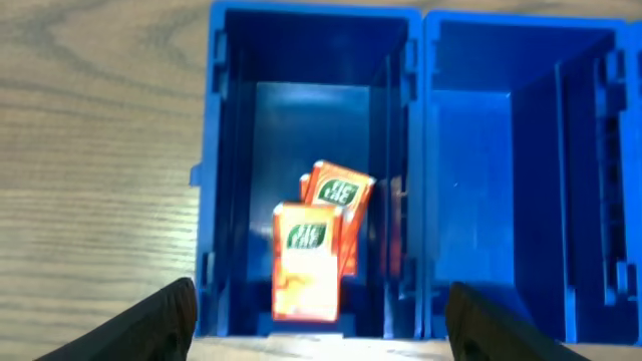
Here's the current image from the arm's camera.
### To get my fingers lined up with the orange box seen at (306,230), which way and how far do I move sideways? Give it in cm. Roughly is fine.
1 left

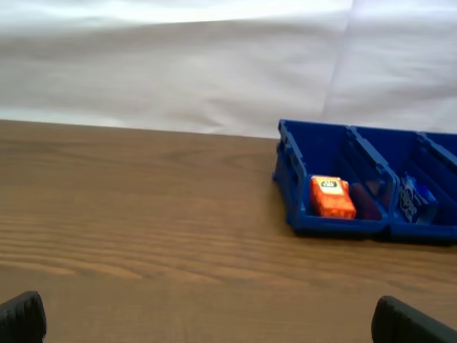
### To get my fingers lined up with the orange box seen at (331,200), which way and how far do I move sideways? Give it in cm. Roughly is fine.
13 right

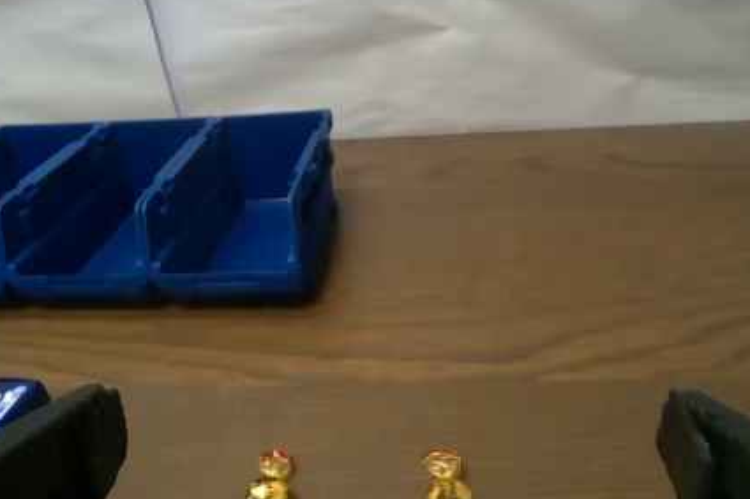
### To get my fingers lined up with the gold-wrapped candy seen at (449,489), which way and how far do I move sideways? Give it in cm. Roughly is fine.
2 right

